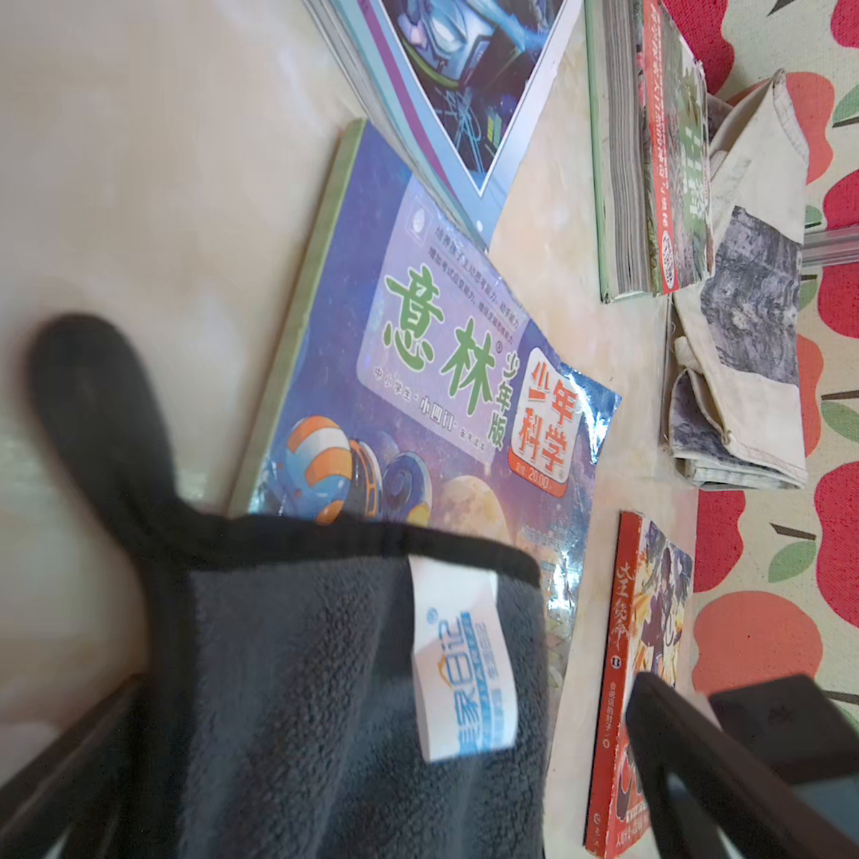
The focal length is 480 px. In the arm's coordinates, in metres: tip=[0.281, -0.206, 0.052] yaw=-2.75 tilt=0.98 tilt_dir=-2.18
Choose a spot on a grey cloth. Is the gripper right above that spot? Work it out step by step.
Grey cloth: at (311, 777)
Spot straight below the gripper: (336, 665)
Offset right in the image ≈ -0.009 m
Offset up in the image ≈ -0.018 m
Image right, in the arm's axes = (cos(yaw), sin(yaw)) = (cos(-2.75), sin(-2.75)) = (-0.924, -0.382)
Image up, in the arm's axes = (-sin(yaw), cos(yaw)) = (0.382, -0.924)
Move = offset right × image right + offset up × image up = -0.009 × (-0.924, -0.382) + (-0.018) × (0.382, -0.924) = (0.001, 0.020) m
Target = tip + move = (0.281, -0.206) + (0.001, 0.020) = (0.282, -0.186) m
Distance to move = √(0.001² + 0.020²) = 0.02002 m
Lined up (within 0.02 m)? 0.02002 ≥ 0.02, so no
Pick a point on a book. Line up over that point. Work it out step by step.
Book: at (429, 419)
Spot straight below the gripper: (336, 665)
Offset right in the image ≈ 0.056 m
Offset up in the image ≈ 0.050 m
Image right, in the arm's axes = (cos(yaw), sin(yaw)) = (cos(-2.75), sin(-2.75)) = (-0.924, -0.382)
Image up, in the arm's axes = (-sin(yaw), cos(yaw)) = (0.382, -0.924)
Move = offset right × image right + offset up × image up = 0.056 × (-0.924, -0.382) + 0.050 × (0.382, -0.924) = (-0.033, -0.068) m
Target = tip + move = (0.281, -0.206) + (-0.033, -0.068) = (0.248, -0.274) m
Distance to move = √((-0.033)² + (-0.068)²) = 0.076 m
Lined up before moving (within 0.02 m)? 0.076 ≥ 0.02, so no
